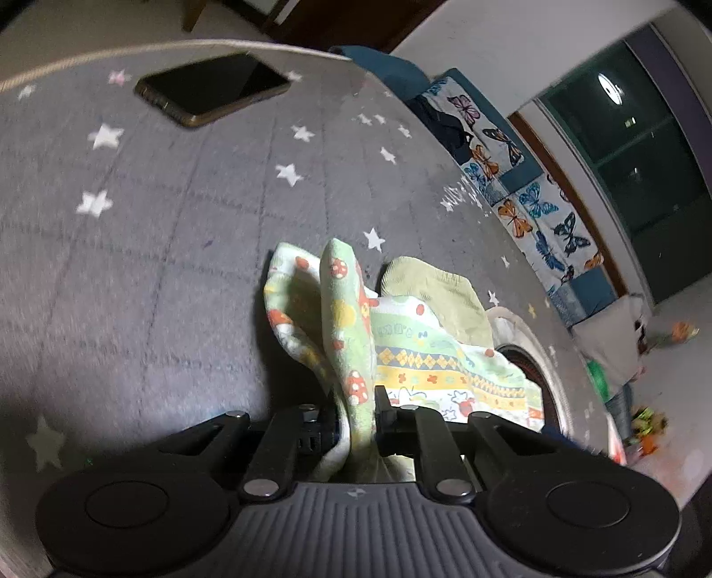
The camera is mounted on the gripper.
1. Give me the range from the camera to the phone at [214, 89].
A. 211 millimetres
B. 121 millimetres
A. 211 millimetres
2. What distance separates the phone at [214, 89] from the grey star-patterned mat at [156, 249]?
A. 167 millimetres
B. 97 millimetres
A. 167 millimetres
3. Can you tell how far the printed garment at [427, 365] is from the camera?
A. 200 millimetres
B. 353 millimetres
A. 200 millimetres
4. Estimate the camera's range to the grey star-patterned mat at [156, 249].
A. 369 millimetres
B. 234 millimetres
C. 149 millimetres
C. 149 millimetres
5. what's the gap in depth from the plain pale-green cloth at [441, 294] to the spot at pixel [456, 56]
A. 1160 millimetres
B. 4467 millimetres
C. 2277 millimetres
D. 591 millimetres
A. 1160 millimetres
